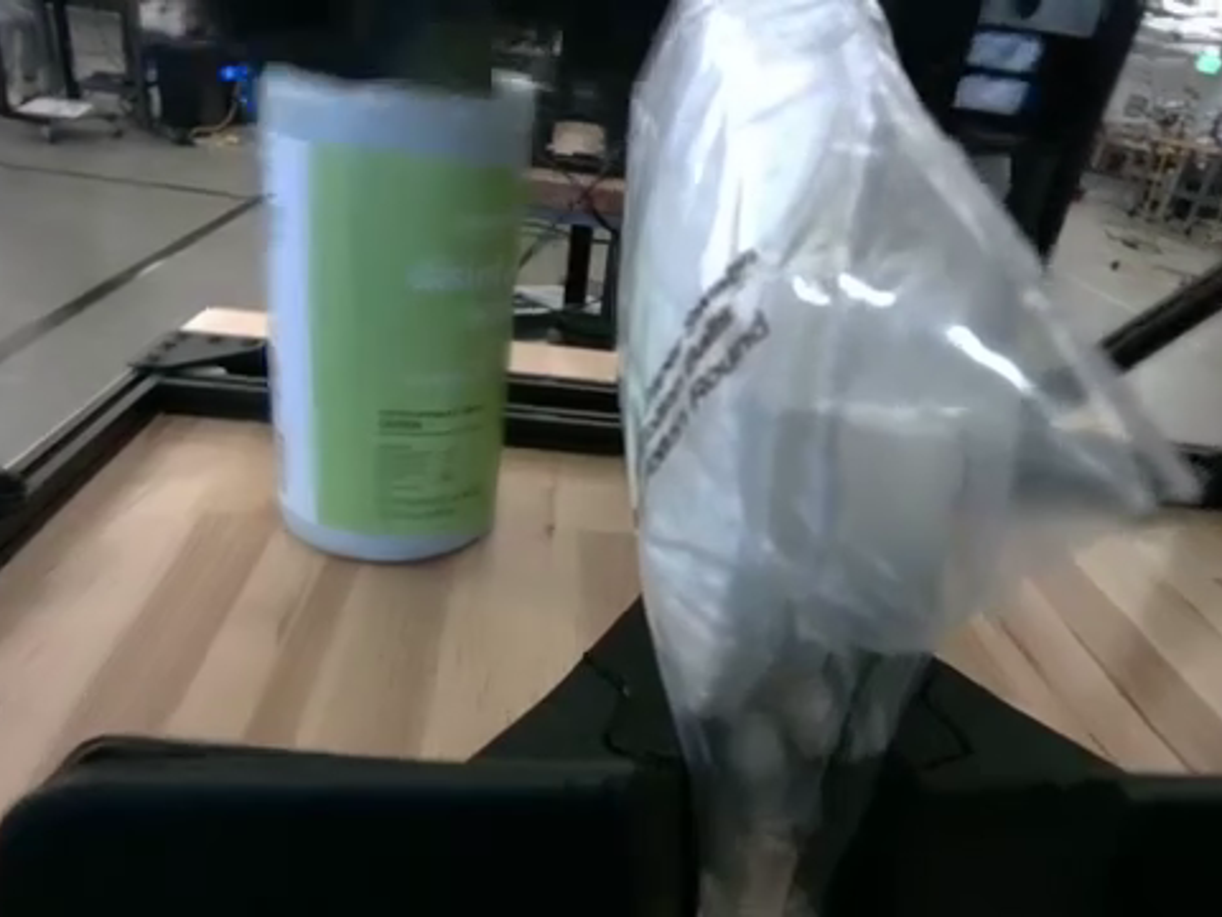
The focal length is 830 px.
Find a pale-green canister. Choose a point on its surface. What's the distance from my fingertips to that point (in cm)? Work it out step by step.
Where the fingertips would meet: at (735, 611), depth ≈ 11.0 cm
Pale-green canister: at (383, 322), depth ≈ 33.9 cm
Ahead = object depth - fingertip depth = 33.9 - 11.0 = 22.9 cm
Right of the fingertips ≈ -12.4 cm
Down from the fingertips ≈ -7.8 cm
Total distance = sqrt(ahead^2 + right^2 + down^2) = sqrt(22.9^2 + (-12.4)^2 + (-7.8)^2) = 27.2 cm
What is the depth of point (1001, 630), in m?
0.42
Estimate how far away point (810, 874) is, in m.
0.07
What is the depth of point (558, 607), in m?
0.39
